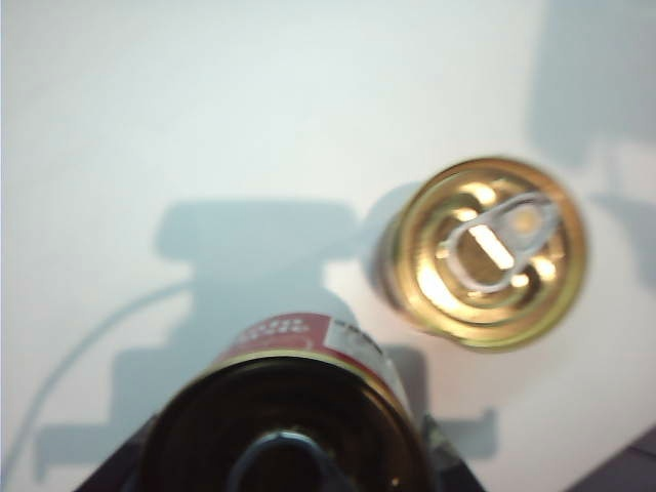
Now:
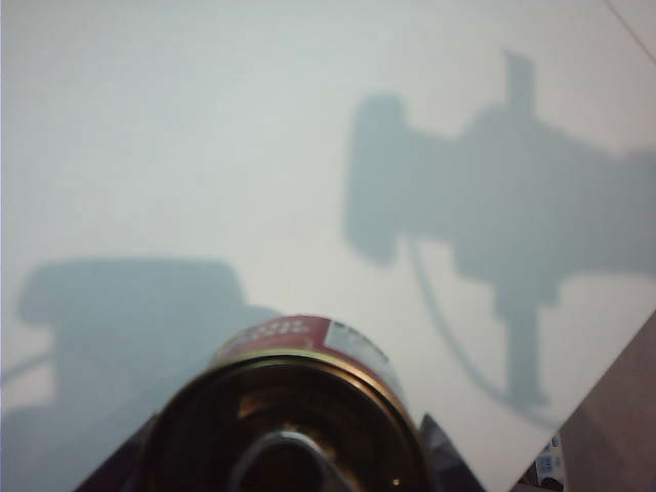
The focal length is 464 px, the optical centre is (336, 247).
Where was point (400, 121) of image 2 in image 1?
out of view
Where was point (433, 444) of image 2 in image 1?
on the gripper
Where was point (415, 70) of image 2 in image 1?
out of view
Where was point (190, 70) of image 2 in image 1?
out of view
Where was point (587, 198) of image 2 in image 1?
out of view
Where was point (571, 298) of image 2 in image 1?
out of view
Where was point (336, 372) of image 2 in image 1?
moved
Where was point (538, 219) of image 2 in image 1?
out of view
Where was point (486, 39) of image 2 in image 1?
out of view
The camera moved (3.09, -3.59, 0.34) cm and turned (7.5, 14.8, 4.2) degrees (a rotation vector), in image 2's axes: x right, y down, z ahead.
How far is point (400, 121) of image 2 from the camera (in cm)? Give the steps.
Match in image 1: out of view, so can't triangulate
Depth ≈ 24.8 cm
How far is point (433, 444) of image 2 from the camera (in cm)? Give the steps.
Match in image 1: it moves with the camera, so can't triangulate
Depth ≈ 8.8 cm
